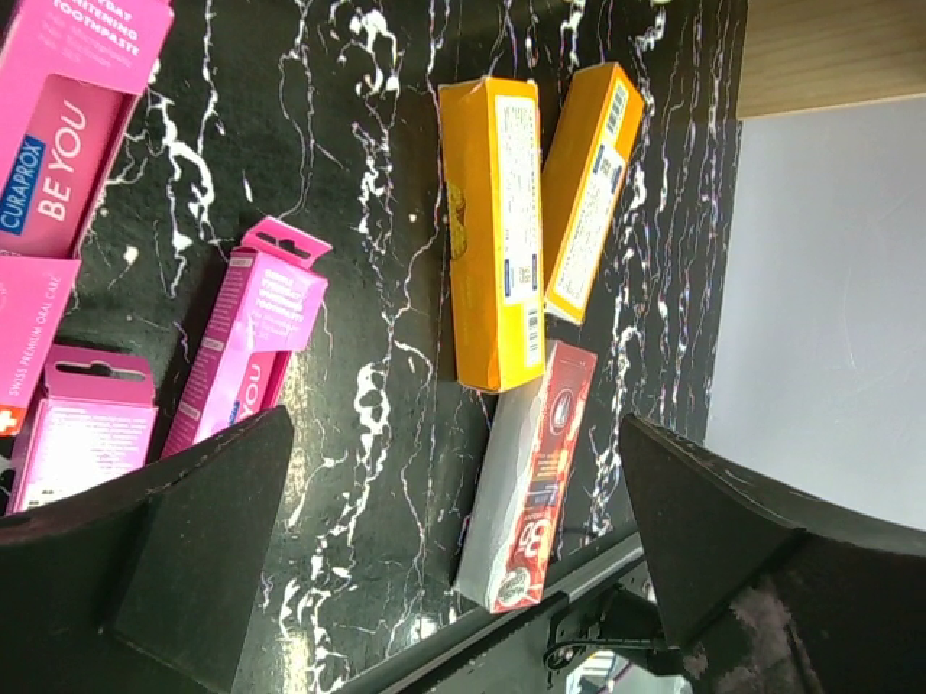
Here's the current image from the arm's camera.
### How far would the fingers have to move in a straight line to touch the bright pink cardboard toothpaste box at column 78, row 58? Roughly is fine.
About 17 centimetres from the bright pink cardboard toothpaste box at column 78, row 58.

